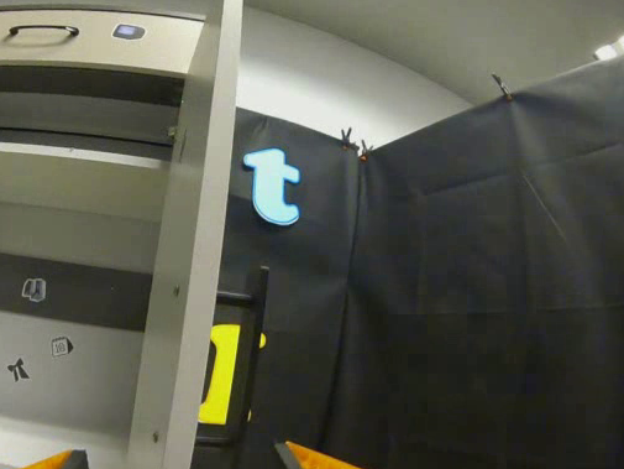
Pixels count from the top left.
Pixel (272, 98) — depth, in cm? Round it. 158 centimetres
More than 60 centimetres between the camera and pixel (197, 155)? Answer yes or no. no
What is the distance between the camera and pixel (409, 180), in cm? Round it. 135 centimetres
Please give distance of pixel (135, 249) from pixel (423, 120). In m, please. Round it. 1.93 metres
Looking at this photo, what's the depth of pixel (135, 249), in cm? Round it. 70 centimetres
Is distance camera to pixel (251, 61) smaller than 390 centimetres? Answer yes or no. yes
